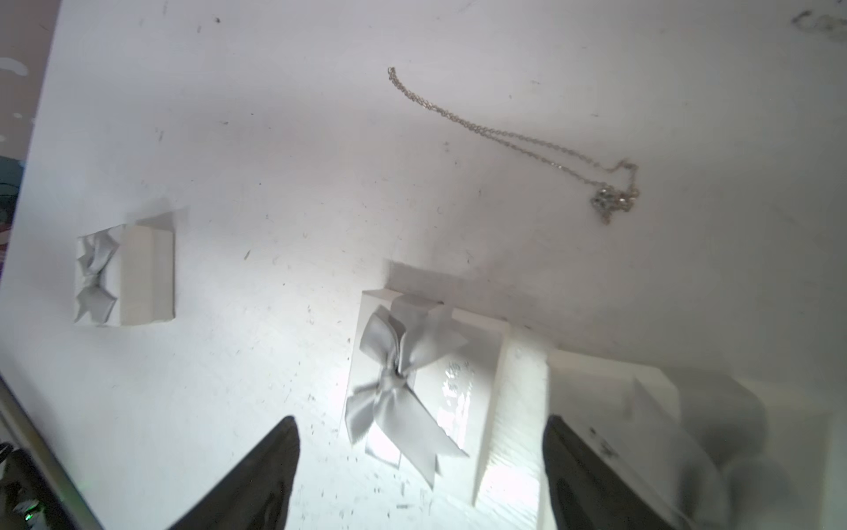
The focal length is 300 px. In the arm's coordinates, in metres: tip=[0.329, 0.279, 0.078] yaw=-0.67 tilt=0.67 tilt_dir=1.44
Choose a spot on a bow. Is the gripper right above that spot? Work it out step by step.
Bow: pixel (91, 279)
Spot straight below the gripper: (458, 391)
Gap right in the image ≈ -0.284 m
Gap up in the image ≈ 0.047 m
Image right, in the arm's axes = (cos(yaw), sin(yaw)) = (cos(-0.67), sin(-0.67)) = (0.784, -0.621)
Image up, in the arm's axes = (-sin(yaw), cos(yaw)) = (0.621, 0.784)
Move = gap right × image right + gap up × image up = -0.284 × (0.784, -0.621) + 0.047 × (0.621, 0.784) = (-0.193, 0.213) m
Goal = tip + move = (0.329, 0.279) + (-0.193, 0.213) = (0.136, 0.492) m
Length of the move = √((-0.193)² + 0.213²) = 0.287 m
Lined up (within 0.02 m)? 0.287 ≥ 0.02, so no
